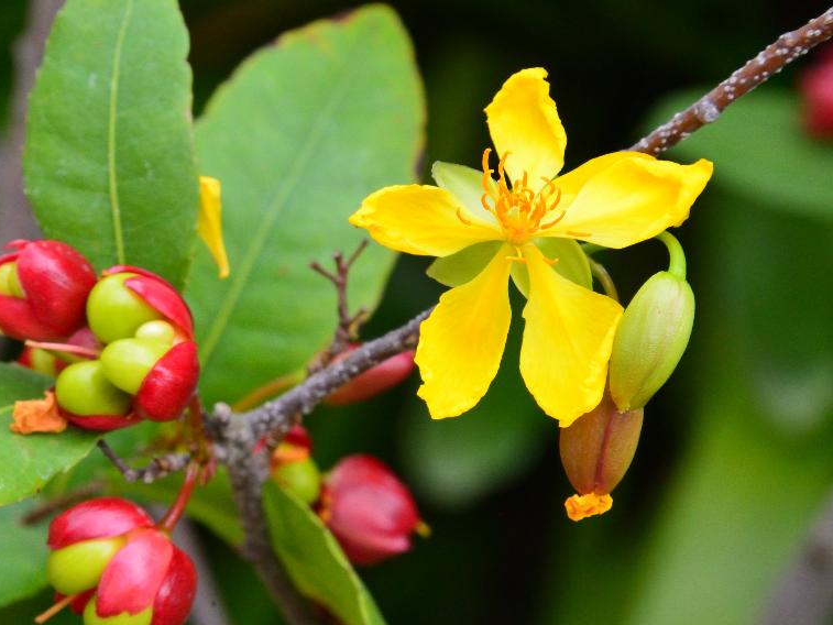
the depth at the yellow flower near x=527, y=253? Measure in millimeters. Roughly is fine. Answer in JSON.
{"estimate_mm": 169}
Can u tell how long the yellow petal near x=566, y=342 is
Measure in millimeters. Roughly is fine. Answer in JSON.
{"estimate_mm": 16}
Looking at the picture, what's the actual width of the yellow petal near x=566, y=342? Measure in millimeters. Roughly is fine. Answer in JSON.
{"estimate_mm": 8}
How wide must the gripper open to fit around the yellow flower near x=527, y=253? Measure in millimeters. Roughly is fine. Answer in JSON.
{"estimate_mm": 32}
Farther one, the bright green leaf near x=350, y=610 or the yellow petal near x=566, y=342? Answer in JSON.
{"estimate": "bright green leaf"}
